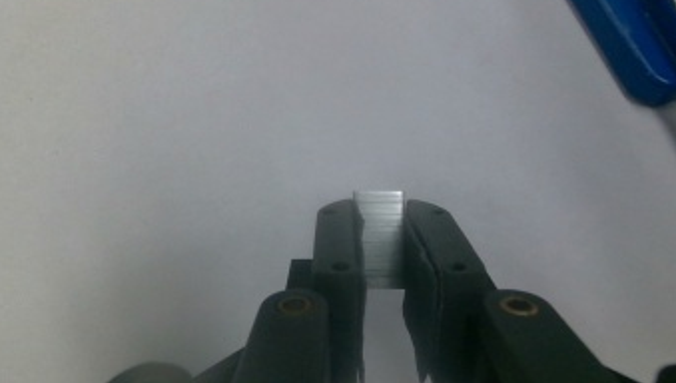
Question: How far away from the viewer does the stapler located at (657, 40) sit?
Answer: Estimated at 5.4 inches.

Question: I want to know how far point (369, 124) is from the camera.
Answer: Estimated at 5.7 inches.

Question: For this image, is point (310, 22) less than 15 inches away from the camera?
Answer: yes

Question: Compute the depth of point (657, 34) in camera coordinates.
Answer: Somewhere near 5.4 inches.

Question: What depth does the camera see point (621, 248) at?
Answer: Its depth is about 5.2 inches.

